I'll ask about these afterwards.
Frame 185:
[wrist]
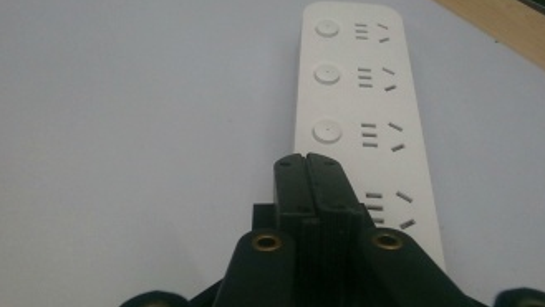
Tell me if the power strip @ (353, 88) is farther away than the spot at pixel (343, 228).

Yes.

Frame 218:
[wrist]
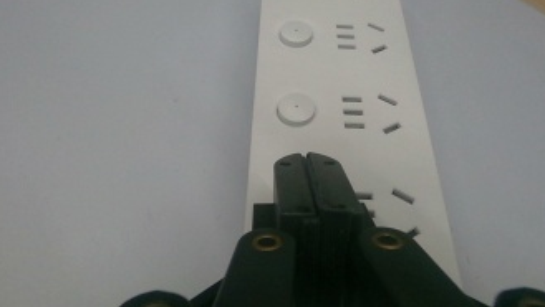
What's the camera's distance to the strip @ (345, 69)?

~6.0 in.

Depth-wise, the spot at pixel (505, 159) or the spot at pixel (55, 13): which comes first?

The spot at pixel (505, 159).

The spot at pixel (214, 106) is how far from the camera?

~7.1 in.

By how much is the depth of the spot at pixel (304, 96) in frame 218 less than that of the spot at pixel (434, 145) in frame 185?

3.4 in.

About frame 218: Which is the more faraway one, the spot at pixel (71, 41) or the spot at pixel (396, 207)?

The spot at pixel (71, 41).

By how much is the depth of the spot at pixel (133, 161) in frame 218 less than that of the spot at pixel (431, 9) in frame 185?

5.7 in.

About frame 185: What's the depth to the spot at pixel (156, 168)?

~8.2 in.

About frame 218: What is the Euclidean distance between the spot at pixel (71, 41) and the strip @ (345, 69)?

~6.0 in.

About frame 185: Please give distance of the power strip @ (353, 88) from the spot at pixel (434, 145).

~2.6 in.

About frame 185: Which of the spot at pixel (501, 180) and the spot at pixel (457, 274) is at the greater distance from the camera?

The spot at pixel (501, 180).

